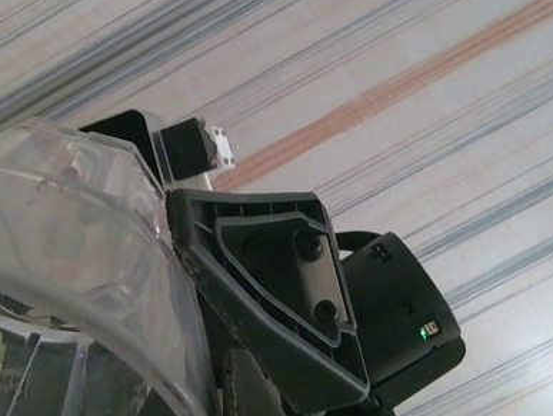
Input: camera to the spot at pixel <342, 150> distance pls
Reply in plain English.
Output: That's 83.6 centimetres.
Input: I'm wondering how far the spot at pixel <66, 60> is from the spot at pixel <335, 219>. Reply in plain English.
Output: 46.4 centimetres or so.
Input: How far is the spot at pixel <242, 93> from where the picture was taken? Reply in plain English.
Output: 84.3 centimetres from the camera.
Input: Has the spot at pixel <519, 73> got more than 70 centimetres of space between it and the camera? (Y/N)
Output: Y
